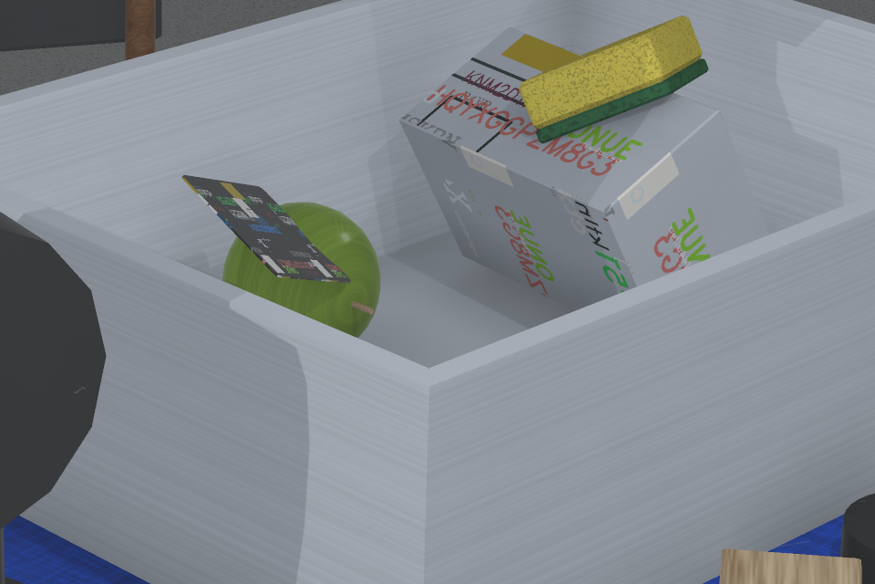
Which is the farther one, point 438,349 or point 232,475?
point 438,349

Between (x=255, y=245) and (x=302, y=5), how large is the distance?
143.46 inches

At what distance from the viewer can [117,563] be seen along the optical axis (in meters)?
1.176

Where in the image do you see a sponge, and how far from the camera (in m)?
[613,78], 1.319 m

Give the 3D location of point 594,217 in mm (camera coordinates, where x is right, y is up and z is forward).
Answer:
(61, 29, 1297)

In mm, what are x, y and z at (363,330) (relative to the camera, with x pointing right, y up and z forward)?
(-30, -15, 1329)

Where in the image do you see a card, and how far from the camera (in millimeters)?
(266,230), 1264 millimeters

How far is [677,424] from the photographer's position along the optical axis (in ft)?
3.732

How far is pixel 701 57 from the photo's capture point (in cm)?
144.5

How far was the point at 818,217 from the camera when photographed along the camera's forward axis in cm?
117.8

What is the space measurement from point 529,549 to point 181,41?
3.632 metres

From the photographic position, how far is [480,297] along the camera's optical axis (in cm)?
140.5

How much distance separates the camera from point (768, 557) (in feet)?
3.594

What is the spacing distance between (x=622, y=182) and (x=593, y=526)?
0.707 feet

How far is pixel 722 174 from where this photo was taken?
1.321 metres

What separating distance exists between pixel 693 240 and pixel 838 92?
118 millimetres

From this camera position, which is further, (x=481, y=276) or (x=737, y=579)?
(x=481, y=276)

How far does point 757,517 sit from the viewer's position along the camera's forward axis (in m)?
1.190

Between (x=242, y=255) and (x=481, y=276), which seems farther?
(x=481, y=276)
